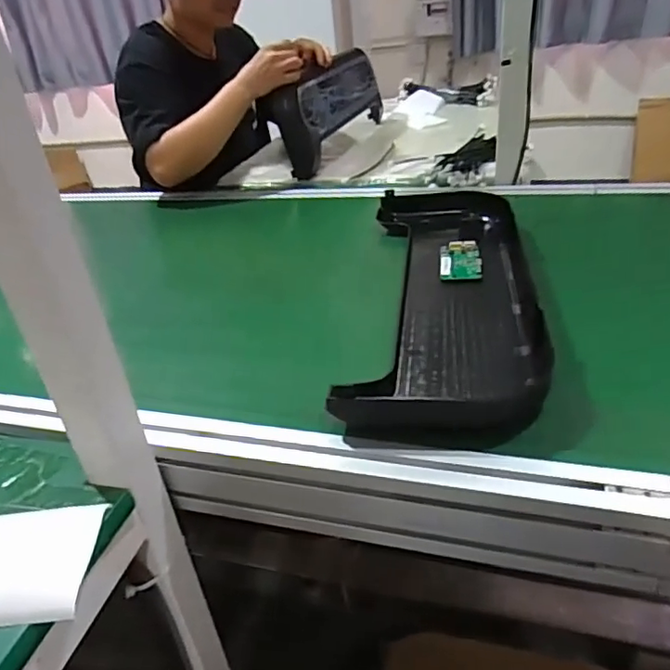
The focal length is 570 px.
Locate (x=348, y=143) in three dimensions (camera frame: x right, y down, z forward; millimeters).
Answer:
(31, -436, 1293)

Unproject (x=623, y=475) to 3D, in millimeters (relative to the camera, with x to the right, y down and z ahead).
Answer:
(209, 102, 411)

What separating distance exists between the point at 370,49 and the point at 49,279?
8.720 feet

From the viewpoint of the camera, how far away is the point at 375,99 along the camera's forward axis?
4.503ft

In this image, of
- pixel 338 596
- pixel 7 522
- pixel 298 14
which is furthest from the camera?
pixel 298 14

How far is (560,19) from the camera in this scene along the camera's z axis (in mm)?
2347

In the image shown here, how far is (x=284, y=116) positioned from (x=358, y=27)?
1883 mm

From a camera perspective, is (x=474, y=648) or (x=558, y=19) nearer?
(x=474, y=648)

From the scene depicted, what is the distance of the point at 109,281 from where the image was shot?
1.153 meters

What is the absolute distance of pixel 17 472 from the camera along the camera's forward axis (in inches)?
19.16

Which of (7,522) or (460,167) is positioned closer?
(7,522)

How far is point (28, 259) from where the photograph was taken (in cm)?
35.9

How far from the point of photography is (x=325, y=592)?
3.596 ft

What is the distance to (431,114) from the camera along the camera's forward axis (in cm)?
142.4

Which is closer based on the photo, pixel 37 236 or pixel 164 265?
pixel 37 236

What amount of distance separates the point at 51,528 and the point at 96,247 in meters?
0.819

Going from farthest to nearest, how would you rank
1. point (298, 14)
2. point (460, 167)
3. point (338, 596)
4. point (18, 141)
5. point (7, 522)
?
point (298, 14) → point (338, 596) → point (460, 167) → point (7, 522) → point (18, 141)

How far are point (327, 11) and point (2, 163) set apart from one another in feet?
7.378

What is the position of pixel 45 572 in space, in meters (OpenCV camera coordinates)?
(-0.198, 0.162, 0.388)

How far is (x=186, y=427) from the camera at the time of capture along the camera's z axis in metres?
0.491

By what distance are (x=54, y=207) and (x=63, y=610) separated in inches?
10.35

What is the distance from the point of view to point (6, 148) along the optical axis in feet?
1.063

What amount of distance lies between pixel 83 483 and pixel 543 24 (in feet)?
8.647
